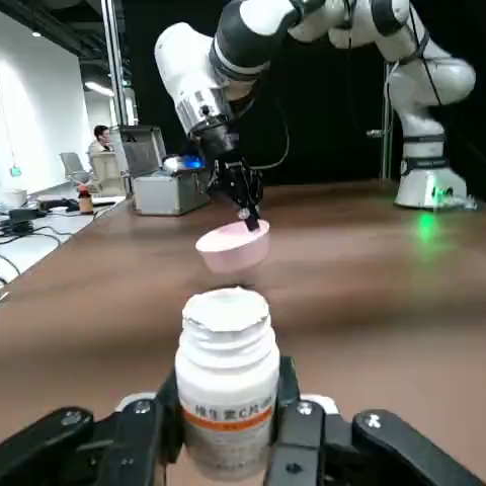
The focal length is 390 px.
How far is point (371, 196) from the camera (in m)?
1.295
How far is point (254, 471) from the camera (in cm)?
12.6
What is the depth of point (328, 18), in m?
0.865
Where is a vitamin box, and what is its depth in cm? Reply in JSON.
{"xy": [227, 389], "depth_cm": 11.3}
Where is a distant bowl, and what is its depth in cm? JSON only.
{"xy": [232, 246], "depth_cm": 60.1}
